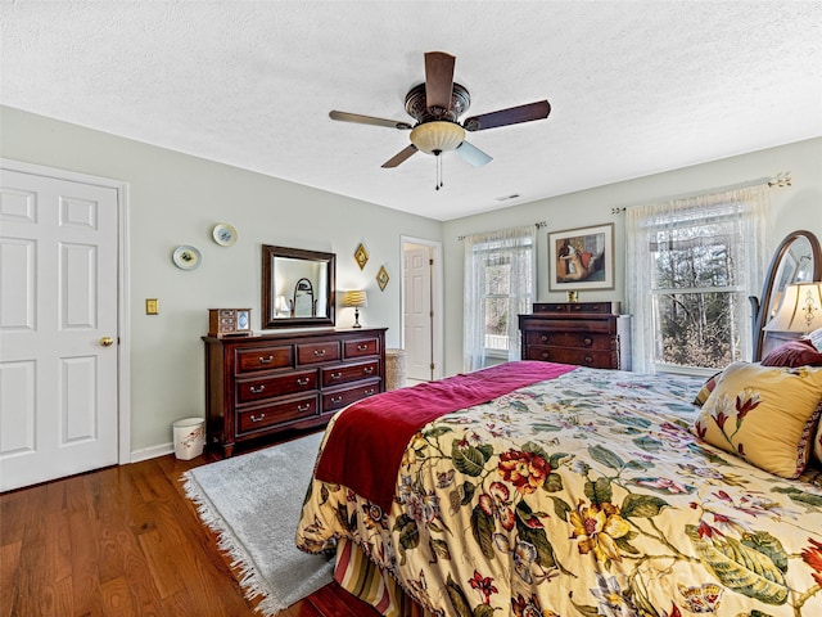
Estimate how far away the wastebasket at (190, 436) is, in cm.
285.7
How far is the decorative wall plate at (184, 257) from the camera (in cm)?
308.5
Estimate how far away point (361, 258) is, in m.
4.461
